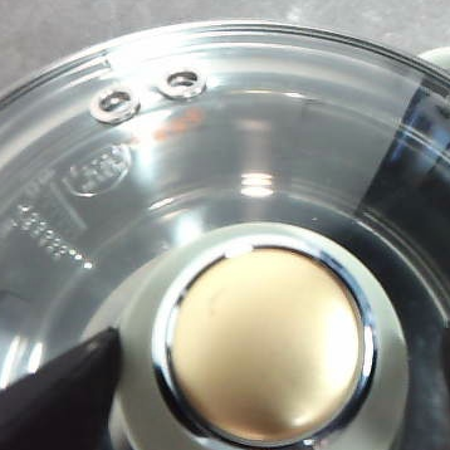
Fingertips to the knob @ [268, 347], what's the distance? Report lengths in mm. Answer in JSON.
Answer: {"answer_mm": 19}
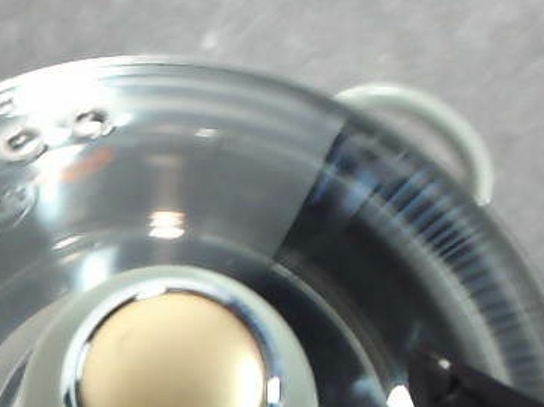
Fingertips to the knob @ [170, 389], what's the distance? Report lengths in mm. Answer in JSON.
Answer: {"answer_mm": 8}
